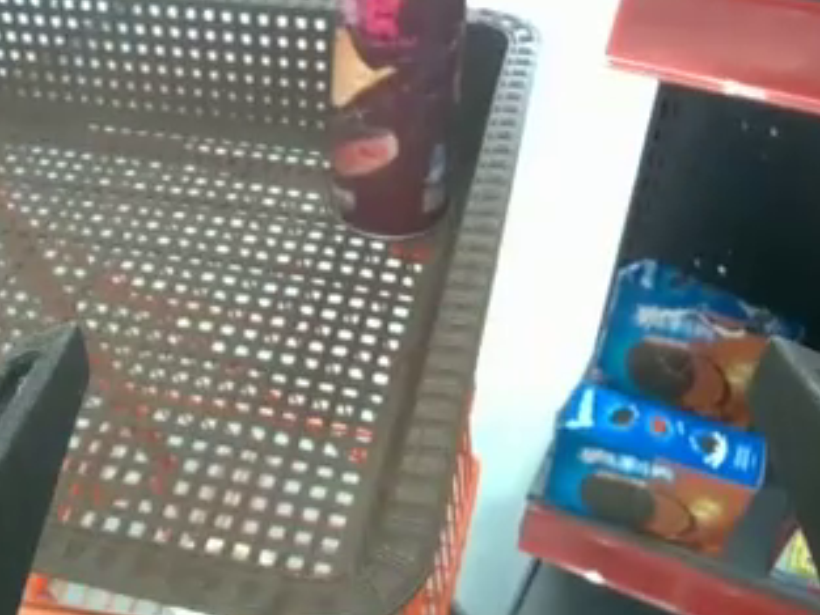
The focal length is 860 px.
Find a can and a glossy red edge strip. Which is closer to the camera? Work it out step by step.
Can: at (399, 30), depth ~ 35.6 cm
Glossy red edge strip: at (713, 600), depth ~ 65.6 cm
Compare the depths: 35.6 < 65.6
Closer: can
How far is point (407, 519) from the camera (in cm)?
26.5
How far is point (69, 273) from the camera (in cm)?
44.9
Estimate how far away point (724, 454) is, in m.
0.585
